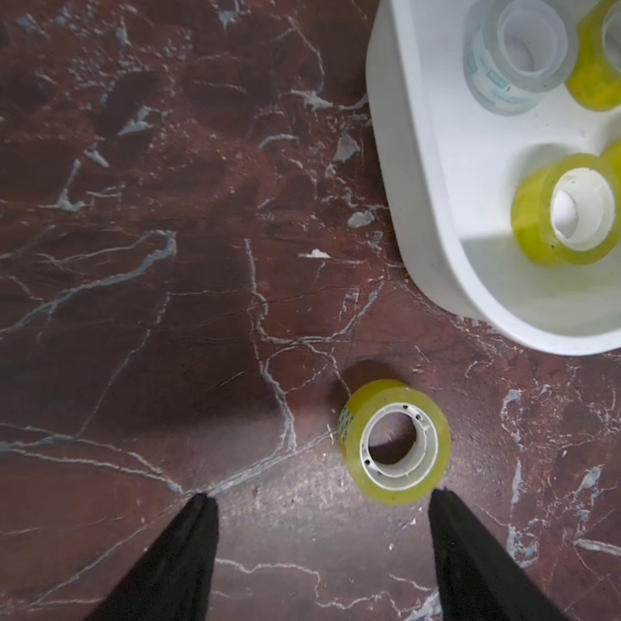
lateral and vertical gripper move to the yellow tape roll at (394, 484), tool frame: right by 31 millimetres and down by 45 millimetres
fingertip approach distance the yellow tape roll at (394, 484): 42 millimetres
